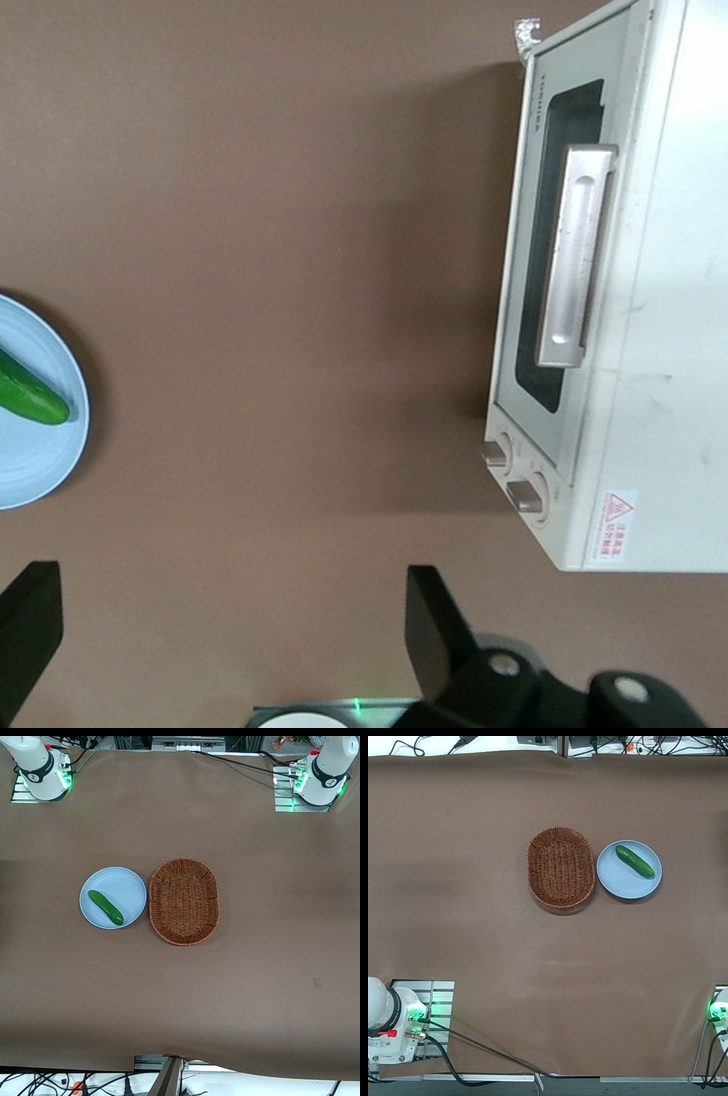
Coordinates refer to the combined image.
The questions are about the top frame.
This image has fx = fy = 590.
### Do we move right or left to line up with the handle at pixel [574, 256]?
right

### how much up/down does the arm need to go, in the end effector's frame, to face the handle at pixel [574, 256] straight on
up by 9.3 centimeters

### Is the handle at pixel [574, 256] beyond where the jaws end up after a 9 centimeters advance along their pointing direction?
yes

